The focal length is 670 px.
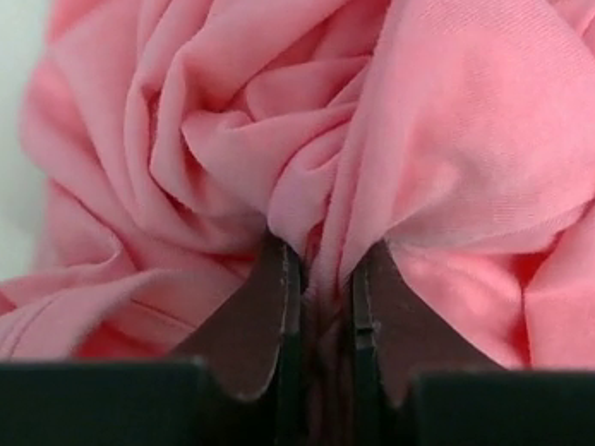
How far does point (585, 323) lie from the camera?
0.457ft

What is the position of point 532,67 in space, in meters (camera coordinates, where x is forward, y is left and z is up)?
(0.116, -0.043, 0.028)

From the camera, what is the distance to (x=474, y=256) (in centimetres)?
13.4

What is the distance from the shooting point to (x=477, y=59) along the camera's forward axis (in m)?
0.113

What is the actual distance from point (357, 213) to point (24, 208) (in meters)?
0.184

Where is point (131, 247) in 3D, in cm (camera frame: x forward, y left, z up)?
(16.3, 3.9, -0.6)

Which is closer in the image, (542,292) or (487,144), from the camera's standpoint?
(487,144)

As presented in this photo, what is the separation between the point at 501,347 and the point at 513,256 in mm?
20

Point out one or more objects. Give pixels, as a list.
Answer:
- t-shirt (360,83)

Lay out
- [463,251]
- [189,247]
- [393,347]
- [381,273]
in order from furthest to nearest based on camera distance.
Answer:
[189,247]
[463,251]
[381,273]
[393,347]

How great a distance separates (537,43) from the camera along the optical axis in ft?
0.383

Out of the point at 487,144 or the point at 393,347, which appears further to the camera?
the point at 487,144

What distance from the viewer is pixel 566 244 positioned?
13.3 centimetres

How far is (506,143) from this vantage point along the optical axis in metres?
0.116

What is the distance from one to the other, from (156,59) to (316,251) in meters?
0.062

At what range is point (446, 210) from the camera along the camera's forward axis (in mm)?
120

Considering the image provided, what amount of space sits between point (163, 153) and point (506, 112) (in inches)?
2.80

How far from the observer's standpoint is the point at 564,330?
140 millimetres
